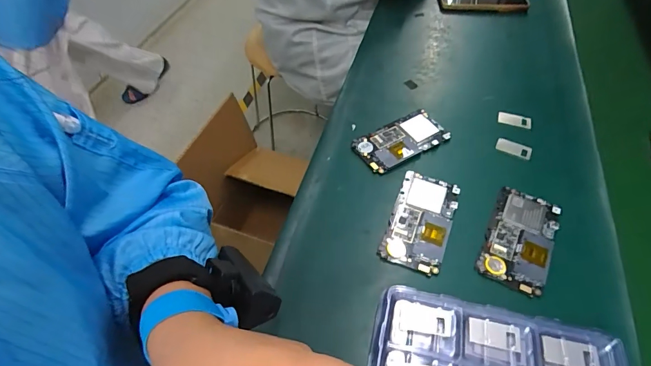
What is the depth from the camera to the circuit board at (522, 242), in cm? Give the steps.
Edge pixels: (536, 197), (506, 285)
Physical span across the view ≈ 10.2 cm
Span in the image = √((536 − 506)² + (285 − 197)²) = 93 px
Focal length ≈ 380 px
Depth = focal length × physical span ÷ span in the image = 380 × 10.2 ÷ 93 = 41.7 cm
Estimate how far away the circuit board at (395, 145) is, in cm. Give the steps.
Edge pixels: (362, 160), (436, 121)
Physical span across the view ≈ 11.1 cm
Span in the image = √((436 − 362)² + (160 − 121)²) = 84 px
Depth = focal length × physical span ÷ span in the image = 380 × 11.1 ÷ 84 = 50.2 cm
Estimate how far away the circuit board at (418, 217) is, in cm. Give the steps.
Edge pixels: (438, 179), (406, 267)
Physical span across the view ≈ 10.6 cm
Span in the image = √((438 − 406)² + (267 − 179)²) = 94 px
Depth = focal length × physical span ÷ span in the image = 380 × 10.6 ÷ 94 = 42.9 cm
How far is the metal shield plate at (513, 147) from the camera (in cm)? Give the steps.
Edge pixels: (496, 142), (531, 154)
Physical span across the view ≈ 4.9 cm
Span in the image = √((531 − 496)² + (154 − 142)²) = 37 px
Depth = focal length × physical span ÷ span in the image = 380 × 4.9 ÷ 37 = 50.3 cm
